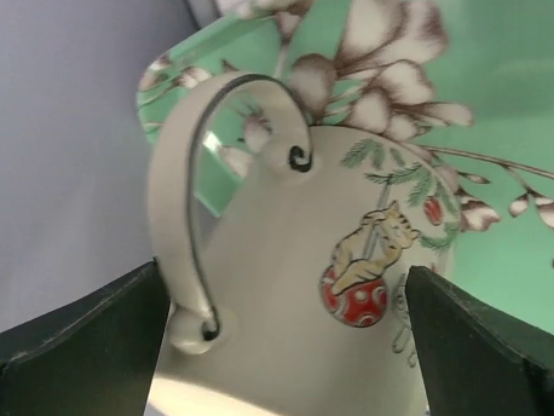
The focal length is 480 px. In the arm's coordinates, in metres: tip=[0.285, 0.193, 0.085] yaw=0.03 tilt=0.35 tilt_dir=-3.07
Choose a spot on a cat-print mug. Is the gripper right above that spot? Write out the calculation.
Cat-print mug: pixel (287, 365)
Where the gripper would land: (286, 274)
Offset right in the picture ≈ 0.011 m
Offset up in the picture ≈ 0.000 m
Picture right, in the arm's axes = (cos(yaw), sin(yaw)) = (cos(0.03), sin(0.03)) = (1.000, 0.030)
Picture up, in the arm's axes = (-sin(yaw), cos(yaw)) = (-0.030, 1.000)
Move = offset right × picture right + offset up × picture up = 0.011 × (1.000, 0.030) + 0.000 × (-0.030, 1.000) = (0.011, 0.000) m
New position = tip + move = (0.285, 0.193) + (0.011, 0.000) = (0.296, 0.193) m
Distance to move = √(0.011² + 0.000²) = 0.011 m
Lined up (within 0.02 m)? 0.011 < 0.02, so yes
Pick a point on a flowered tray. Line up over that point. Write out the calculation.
Flowered tray: pixel (515, 51)
Where the gripper would land: (286, 274)
Offset right in the picture ≈ 0.047 m
Offset up in the picture ≈ 0.048 m
Picture right, in the arm's axes = (cos(yaw), sin(yaw)) = (cos(0.03), sin(0.03)) = (1.000, 0.030)
Picture up, in the arm's axes = (-sin(yaw), cos(yaw)) = (-0.030, 1.000)
Move = offset right × picture right + offset up × picture up = 0.047 × (1.000, 0.030) + 0.048 × (-0.030, 1.000) = (0.046, 0.049) m
New position = tip + move = (0.285, 0.193) + (0.046, 0.049) = (0.331, 0.242) m
Distance to move = √(0.046² + 0.049²) = 0.067 m
Already lined up (within 0.02 m)? 0.067 ≥ 0.02, so no
